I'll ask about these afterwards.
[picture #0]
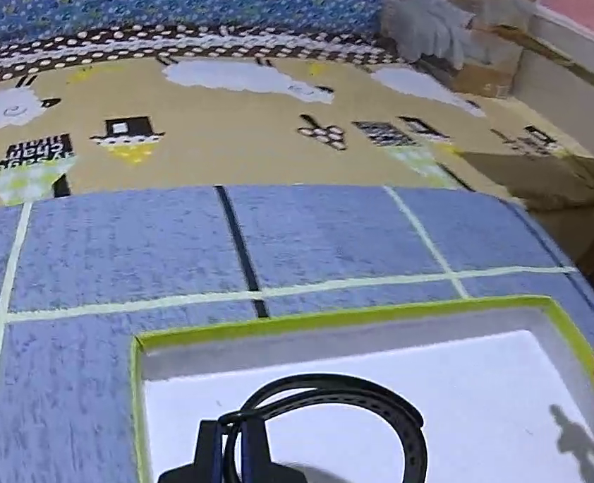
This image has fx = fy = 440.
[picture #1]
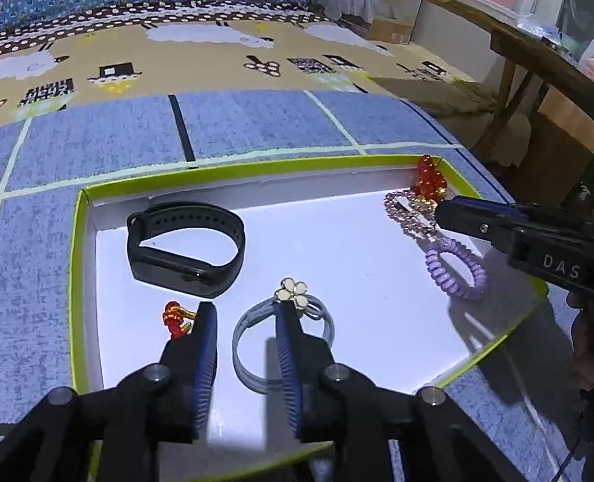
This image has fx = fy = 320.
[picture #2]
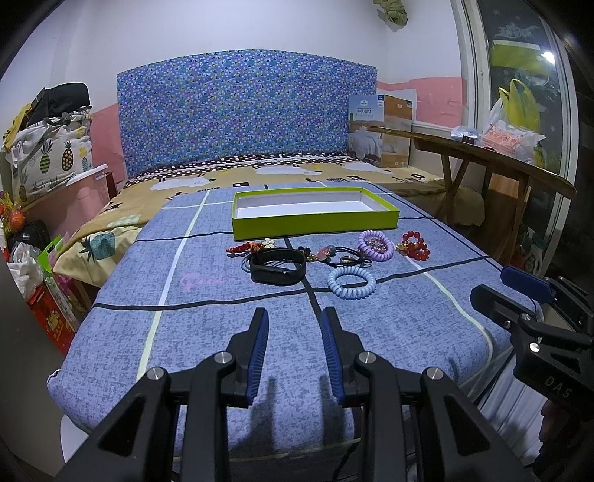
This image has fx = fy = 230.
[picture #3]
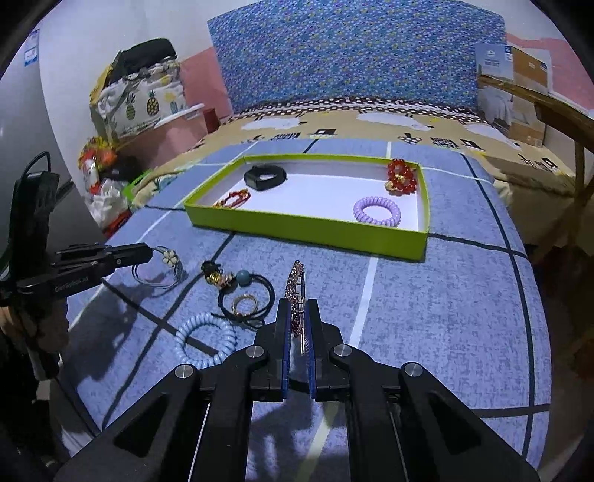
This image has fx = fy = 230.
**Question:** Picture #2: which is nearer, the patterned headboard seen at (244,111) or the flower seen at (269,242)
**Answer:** flower

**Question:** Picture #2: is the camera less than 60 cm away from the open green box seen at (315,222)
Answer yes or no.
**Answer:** yes

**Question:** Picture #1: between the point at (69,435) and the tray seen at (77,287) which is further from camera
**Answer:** tray seen at (77,287)

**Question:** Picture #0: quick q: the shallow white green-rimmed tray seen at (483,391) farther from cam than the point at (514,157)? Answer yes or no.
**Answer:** no

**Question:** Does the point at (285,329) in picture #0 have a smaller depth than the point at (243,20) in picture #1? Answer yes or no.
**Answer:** yes

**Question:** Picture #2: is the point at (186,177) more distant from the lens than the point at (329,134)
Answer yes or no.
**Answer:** no

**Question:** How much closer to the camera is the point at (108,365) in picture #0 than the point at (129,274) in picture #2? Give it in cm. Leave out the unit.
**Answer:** 4

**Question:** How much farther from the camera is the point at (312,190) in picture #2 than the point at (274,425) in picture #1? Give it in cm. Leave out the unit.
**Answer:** 35

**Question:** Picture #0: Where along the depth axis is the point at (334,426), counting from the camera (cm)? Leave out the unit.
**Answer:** 20

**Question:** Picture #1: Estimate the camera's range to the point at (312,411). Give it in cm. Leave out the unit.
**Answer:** 7

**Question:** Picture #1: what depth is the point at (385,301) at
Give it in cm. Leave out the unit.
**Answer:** 18

